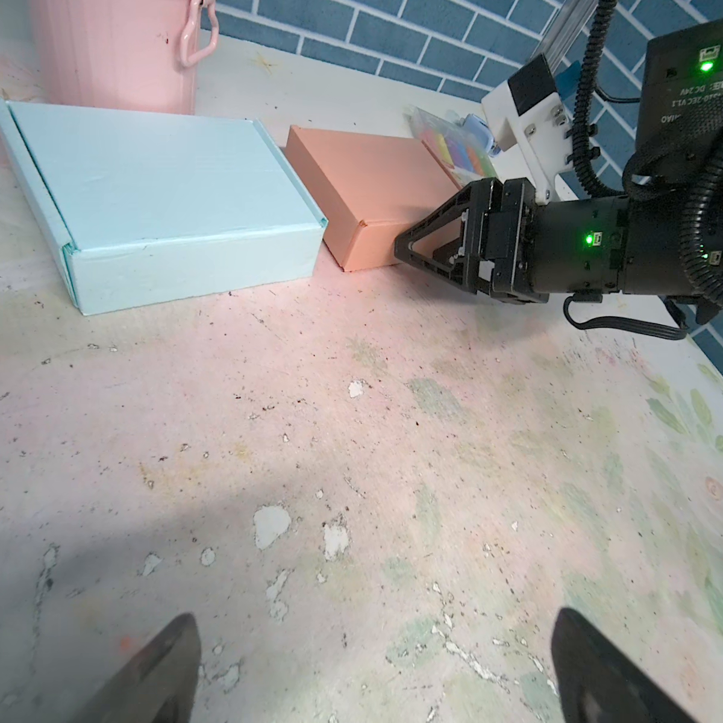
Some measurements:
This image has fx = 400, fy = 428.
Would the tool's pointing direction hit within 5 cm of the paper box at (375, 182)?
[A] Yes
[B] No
B

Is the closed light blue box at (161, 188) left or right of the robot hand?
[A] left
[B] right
A

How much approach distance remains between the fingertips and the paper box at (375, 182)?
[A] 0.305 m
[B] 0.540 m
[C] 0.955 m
A

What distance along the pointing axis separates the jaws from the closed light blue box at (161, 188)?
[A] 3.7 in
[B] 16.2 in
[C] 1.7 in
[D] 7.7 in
D

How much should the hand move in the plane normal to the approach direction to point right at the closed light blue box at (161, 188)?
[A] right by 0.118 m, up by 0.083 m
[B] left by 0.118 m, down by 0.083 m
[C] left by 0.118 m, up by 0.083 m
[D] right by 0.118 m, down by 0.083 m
C

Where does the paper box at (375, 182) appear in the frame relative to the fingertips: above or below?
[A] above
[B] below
A

